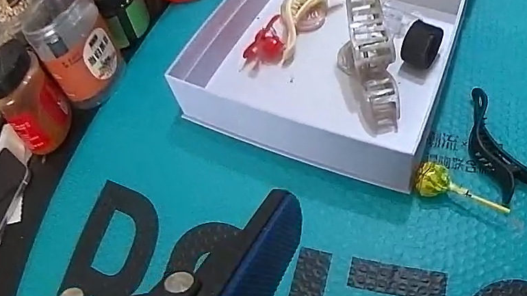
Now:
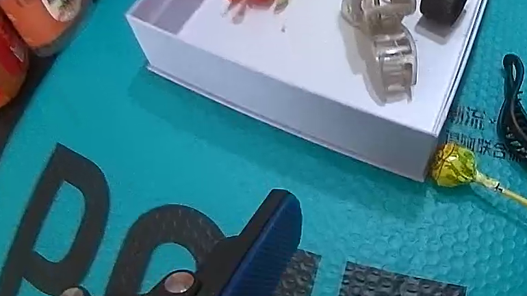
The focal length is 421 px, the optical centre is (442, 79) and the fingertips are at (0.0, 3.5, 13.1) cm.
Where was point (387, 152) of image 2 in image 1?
[378, 172]
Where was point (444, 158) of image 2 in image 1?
[424, 173]
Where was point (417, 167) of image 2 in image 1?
[403, 182]
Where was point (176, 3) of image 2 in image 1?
[202, 62]
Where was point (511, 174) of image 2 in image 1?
[481, 184]
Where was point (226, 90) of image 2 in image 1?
[247, 130]
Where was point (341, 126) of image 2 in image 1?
[342, 153]
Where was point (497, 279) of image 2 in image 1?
[472, 266]
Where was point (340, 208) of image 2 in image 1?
[344, 216]
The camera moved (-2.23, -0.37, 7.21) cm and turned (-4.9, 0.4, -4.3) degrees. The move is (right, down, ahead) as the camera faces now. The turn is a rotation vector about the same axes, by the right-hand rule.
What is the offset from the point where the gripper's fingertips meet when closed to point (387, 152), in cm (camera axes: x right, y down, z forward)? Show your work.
Match in image 1: (378, 172)
Lens distortion: small
With the camera's turn undone = (378, 172) rotated by (4.9, -0.4, 4.3) degrees = (371, 130)
Parallax in y = 130 - 152 = -22 px
Pixels from centre = 130 - 79 = 51 px
Depth = (focal length * move down - pixels from centre * move ahead) / parallax = (421 * (-0.37) - 51 * 7.21) / (-22) = (-155.77 - 367.71) / (-22) = -523.48 / (-22) = 23.8 cm
Right of the camera = (x - centre x) * depth / focal length = (387 - 442) * 23.8 / 421 = -3.1 cm
Down from the camera = (y - centre y) * depth / focal length = (152 - 79) * 23.8 / 421 = 4.1 cm
From the fingertips = (right, down, depth) - fingertips = (-3.1, 4.1, 23.8) - (0.0, 3.5, 13.1) = (-3.1, 0.6, 10.7) cm
Is that point where the fingertips would close? no
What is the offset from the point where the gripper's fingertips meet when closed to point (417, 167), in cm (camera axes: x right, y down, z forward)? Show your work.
Match in image 1: (403, 182)
Lens distortion: too large to triangulate
Depth by eye: about 24.3 cm
Right of the camera = (x - centre x) * depth / focal length = (417 - 442) * 24.3 / 421 = -1.4 cm
Down from the camera = (y - centre y) * depth / focal length = (167 - 79) * 24.3 / 421 = 5.1 cm
From the fingertips = (right, down, depth) - fingertips = (-1.4, 5.1, 24.3) - (0.0, 3.5, 13.1) = (-1.4, 1.6, 11.2) cm
Is that point where the fingertips would close? no
